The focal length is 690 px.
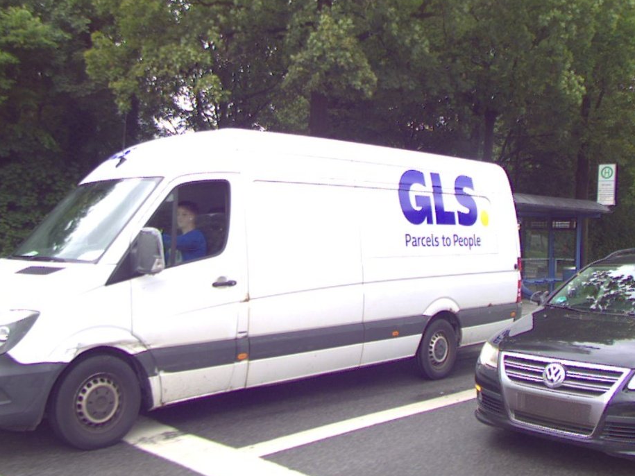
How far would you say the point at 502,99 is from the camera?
1802 centimetres

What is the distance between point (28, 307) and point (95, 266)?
58cm

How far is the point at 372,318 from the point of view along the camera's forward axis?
718cm

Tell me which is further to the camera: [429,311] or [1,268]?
[429,311]

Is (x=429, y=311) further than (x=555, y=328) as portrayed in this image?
Yes

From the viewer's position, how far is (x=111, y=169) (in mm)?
6364

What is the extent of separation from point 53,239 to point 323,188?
265 cm

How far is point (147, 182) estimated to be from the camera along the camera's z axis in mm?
5840

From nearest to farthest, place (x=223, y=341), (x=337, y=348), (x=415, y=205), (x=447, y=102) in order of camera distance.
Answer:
(x=223, y=341)
(x=337, y=348)
(x=415, y=205)
(x=447, y=102)

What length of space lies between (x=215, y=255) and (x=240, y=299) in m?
0.44

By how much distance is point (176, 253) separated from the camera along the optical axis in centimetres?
606

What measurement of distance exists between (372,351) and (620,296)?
2.51m

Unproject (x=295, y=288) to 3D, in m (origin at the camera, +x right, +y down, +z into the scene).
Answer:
(-0.20, 0.45, 6.40)

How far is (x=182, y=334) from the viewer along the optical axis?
5511 mm

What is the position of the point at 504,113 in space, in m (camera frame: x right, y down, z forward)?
(5.21, -3.37, 19.82)

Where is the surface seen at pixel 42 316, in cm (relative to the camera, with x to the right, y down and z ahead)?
(-194, 53, 472)

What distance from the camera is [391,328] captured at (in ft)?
23.9

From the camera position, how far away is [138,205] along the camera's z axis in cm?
530

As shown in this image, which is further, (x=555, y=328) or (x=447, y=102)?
(x=447, y=102)

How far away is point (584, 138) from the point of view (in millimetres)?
23471

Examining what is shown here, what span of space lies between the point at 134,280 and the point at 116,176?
1252 mm

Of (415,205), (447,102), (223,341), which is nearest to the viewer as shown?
(223,341)

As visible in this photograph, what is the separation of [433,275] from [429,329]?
59 cm
